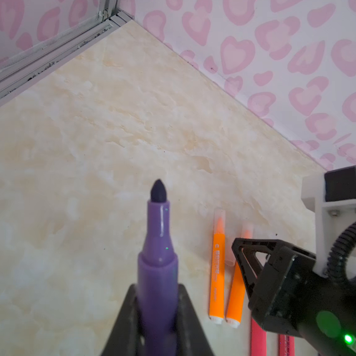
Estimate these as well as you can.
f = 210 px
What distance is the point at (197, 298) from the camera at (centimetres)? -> 25.0
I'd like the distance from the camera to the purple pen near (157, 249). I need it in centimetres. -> 7.0
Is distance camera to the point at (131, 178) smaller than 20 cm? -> nope
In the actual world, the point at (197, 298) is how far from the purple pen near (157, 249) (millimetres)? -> 214
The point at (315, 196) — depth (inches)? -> 8.2
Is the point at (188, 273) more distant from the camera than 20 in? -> nope
